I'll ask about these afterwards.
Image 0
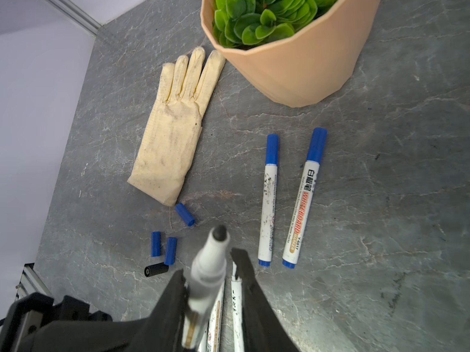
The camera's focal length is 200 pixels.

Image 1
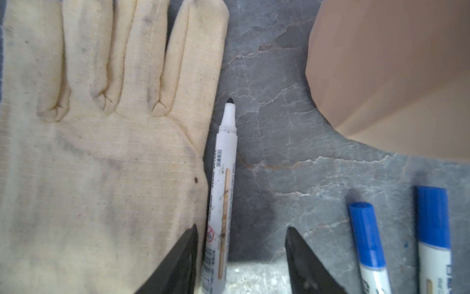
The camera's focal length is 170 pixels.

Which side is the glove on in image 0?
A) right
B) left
B
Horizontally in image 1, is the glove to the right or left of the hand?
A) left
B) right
A
